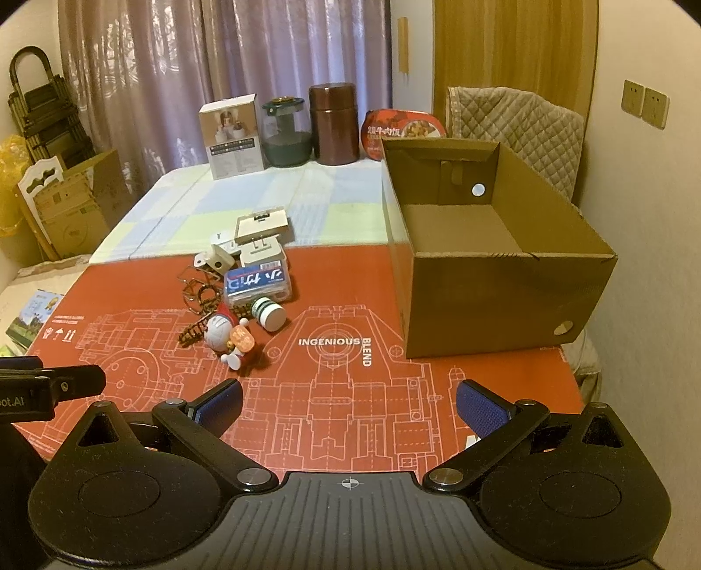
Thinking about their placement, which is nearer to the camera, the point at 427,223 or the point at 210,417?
the point at 210,417

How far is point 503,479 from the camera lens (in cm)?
5.3

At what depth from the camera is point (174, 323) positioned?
0.39 meters

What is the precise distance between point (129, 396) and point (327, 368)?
0.24 metres

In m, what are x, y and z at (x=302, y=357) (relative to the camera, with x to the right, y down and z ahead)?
(-0.049, 0.057, 0.342)

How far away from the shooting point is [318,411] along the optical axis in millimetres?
296

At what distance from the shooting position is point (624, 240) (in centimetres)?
63.3

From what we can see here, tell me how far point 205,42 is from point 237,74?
25.3 cm

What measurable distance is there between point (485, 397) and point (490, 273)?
0.17 meters

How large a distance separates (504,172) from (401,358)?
0.37 metres

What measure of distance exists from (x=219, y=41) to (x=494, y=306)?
1642 millimetres

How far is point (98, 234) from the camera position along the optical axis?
1.05 metres

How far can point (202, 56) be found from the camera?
1143mm

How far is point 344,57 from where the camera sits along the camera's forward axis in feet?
3.95

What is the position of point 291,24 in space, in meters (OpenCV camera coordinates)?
(-0.266, -1.281, 1.087)

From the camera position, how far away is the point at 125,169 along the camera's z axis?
1.53m

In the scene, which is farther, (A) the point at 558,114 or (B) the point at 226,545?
(A) the point at 558,114

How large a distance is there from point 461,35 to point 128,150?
5.958 ft

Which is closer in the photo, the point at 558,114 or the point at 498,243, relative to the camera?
the point at 498,243

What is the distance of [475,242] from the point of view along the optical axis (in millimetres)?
473

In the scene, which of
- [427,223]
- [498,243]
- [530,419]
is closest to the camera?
[530,419]

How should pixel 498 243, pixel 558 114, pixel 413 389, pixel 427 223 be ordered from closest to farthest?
pixel 413 389
pixel 498 243
pixel 427 223
pixel 558 114

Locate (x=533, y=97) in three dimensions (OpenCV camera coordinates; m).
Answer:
(0.477, -0.532, 0.623)
